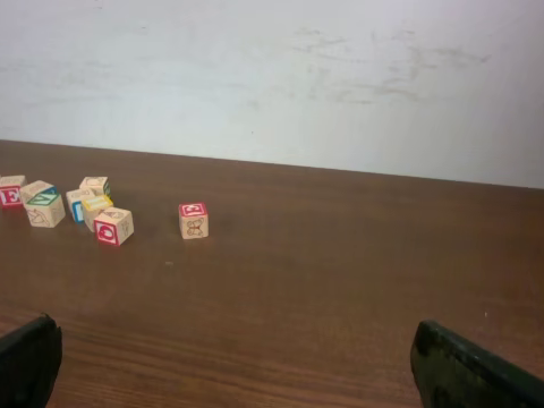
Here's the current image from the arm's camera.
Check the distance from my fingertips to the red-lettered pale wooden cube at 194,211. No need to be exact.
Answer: 33 cm
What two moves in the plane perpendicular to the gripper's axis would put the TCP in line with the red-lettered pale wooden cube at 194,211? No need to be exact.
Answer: 5 cm to the left; 11 cm down
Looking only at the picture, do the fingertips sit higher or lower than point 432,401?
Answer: higher
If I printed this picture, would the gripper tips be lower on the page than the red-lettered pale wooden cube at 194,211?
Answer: yes
